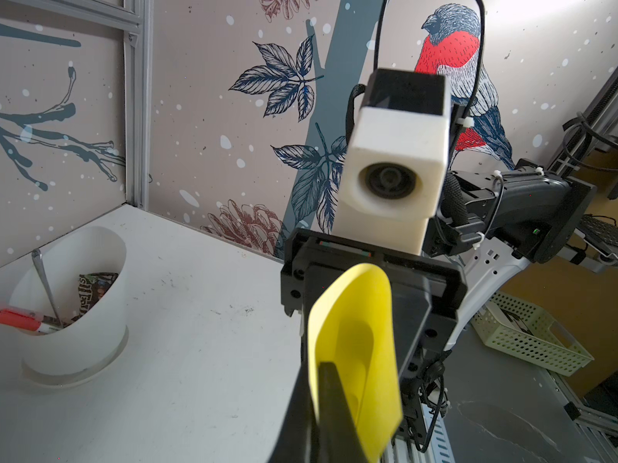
Q: i need the depth for pixel [613, 49]
A: About 0.493 m.
Q: i need the depth for pixel [211, 440]
A: About 0.377 m.
Q: i need the depth for pixel [608, 186]
A: About 0.609 m.
Q: i need the depth for pixel [369, 284]
A: About 0.100 m.
Q: i need the depth for pixel [244, 301]
A: About 0.593 m.
Q: i need the depth for pixel [475, 303]
A: About 0.413 m.
Q: What's the distance to pixel [166, 228] from the camera position?
A: Depth: 0.718 m.
